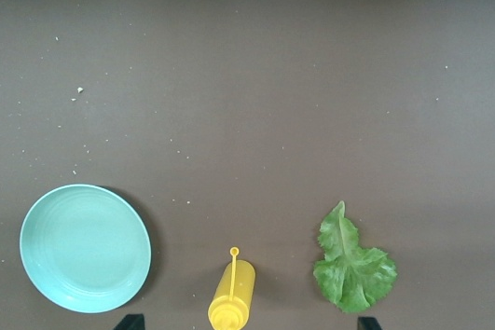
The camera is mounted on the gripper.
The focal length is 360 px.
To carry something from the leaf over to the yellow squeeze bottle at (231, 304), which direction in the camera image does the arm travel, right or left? left
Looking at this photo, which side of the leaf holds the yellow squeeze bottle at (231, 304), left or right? left
